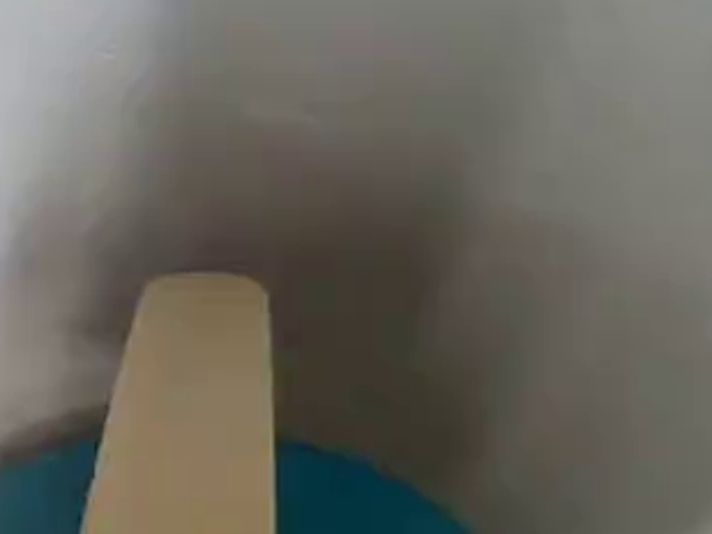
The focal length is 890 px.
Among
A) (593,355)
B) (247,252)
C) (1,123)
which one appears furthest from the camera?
(593,355)

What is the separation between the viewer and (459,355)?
26.1 cm

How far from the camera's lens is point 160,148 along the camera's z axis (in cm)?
22.4

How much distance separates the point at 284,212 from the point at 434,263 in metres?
0.043

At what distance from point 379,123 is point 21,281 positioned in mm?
105

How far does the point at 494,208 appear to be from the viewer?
9.47 inches

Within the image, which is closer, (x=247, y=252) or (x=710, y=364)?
(x=247, y=252)

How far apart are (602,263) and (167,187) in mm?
118

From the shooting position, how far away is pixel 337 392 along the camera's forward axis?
263 millimetres

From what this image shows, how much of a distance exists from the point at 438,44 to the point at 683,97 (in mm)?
61

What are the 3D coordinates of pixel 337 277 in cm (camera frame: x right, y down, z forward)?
(-0.6, 0.3, 24.5)

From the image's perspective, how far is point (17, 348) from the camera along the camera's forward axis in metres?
0.245

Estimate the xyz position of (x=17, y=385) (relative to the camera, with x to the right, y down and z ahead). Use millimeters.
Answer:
(-100, 35, 251)

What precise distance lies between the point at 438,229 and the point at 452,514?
0.102 m

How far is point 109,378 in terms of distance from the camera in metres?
0.253

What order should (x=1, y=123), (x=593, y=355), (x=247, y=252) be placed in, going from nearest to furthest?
(x=1, y=123), (x=247, y=252), (x=593, y=355)

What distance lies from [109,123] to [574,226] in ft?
0.403

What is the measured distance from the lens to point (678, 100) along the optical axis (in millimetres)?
232

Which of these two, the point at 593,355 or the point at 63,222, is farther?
the point at 593,355

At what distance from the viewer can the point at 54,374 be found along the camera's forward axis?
251 mm

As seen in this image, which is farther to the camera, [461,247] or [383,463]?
[383,463]

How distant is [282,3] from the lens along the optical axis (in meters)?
0.211

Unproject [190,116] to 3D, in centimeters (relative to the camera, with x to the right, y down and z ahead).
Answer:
(-4.1, -3.7, 22.1)
